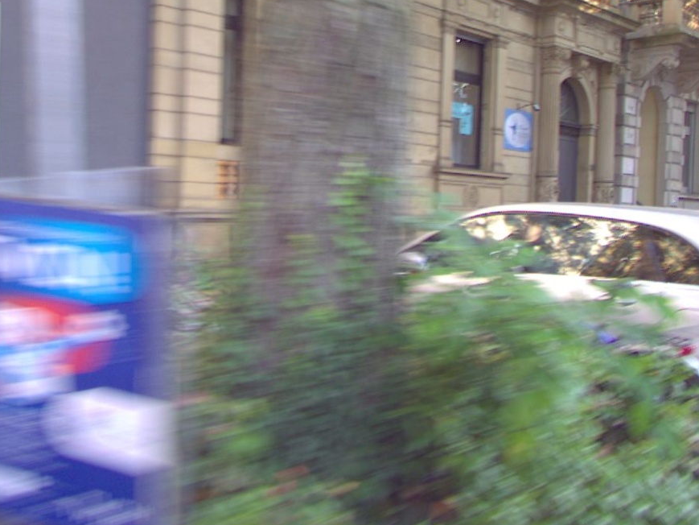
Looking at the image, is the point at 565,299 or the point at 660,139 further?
the point at 660,139

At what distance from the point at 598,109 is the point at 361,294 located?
11540mm

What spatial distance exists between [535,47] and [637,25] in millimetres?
3002

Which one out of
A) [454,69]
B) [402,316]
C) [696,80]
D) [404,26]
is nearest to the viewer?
[404,26]

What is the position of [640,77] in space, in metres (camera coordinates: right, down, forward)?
(5.98, -3.73, 17.45)

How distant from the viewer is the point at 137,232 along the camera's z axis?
171cm

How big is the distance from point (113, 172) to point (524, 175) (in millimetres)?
13447

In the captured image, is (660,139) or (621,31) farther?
(660,139)

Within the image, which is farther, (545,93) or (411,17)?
(545,93)

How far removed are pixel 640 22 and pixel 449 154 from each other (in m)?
6.58

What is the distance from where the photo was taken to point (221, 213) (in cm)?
163

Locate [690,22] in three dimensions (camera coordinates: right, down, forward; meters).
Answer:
(6.77, -4.65, 16.89)

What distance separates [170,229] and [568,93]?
1612 cm

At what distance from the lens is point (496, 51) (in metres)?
14.2

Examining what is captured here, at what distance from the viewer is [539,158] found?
15255mm

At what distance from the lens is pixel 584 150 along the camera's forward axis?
16883mm

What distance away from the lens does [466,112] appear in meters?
14.1

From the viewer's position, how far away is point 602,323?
4531 mm

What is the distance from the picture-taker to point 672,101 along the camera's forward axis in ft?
61.6

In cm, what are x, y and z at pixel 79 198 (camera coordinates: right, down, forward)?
(-76, -17, 216)

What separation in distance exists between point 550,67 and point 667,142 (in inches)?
205

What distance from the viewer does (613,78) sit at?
16682mm

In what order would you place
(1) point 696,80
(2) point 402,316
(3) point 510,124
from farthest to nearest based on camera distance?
(1) point 696,80
(3) point 510,124
(2) point 402,316
